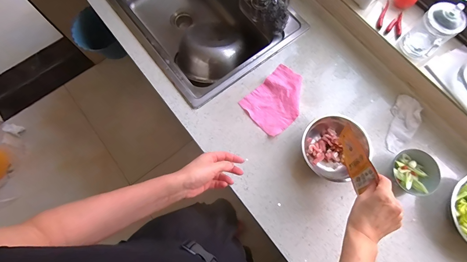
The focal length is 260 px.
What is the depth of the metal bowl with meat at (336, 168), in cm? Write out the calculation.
Endpoints: (301, 149), (373, 149)
Real span: about 18.1 cm
Span in pixels = 373 - 301 = 72 px
Depth = focal length * real span / span in pixels = 260 * 18.1 / 72 = 65.4 cm
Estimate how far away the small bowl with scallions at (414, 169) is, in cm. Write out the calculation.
Endpoints: (392, 171), (440, 172)
Real span: about 12.1 cm
Span in pixels = sqrt((440 - 392)^2 + (172 - 171)^2) = 48 px
Depth = focal length * real span / span in pixels = 260 * 12.1 / 48 = 65.5 cm
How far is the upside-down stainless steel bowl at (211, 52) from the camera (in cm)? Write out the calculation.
Endpoints: (177, 52), (244, 52)
Real span: about 22.9 cm
Span in pixels = 244 - 177 = 67 px
Depth = focal length * real span / span in pixels = 260 * 22.9 / 67 = 88.9 cm
